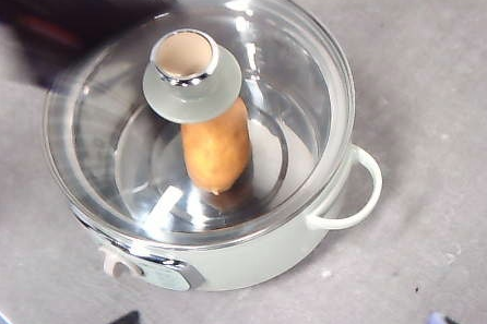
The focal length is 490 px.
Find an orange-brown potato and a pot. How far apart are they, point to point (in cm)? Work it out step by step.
Orange-brown potato: at (217, 144), depth ≈ 40.7 cm
Pot: at (246, 256), depth ≈ 37.4 cm
Difference across the image ≈ 9.5 cm
Depth difference = 40.7 − 37.4 = 3.3 cm
Total distance = √(difference across the image² + depth difference²) = √(9.5² + 3.3²) = 10.1 cm
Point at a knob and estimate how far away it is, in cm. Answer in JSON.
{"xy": [185, 72], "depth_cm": 32.6}
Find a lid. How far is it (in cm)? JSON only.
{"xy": [288, 67], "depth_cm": 42.9}
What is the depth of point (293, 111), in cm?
45.9
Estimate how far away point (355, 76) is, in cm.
54.9
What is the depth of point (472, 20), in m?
0.571
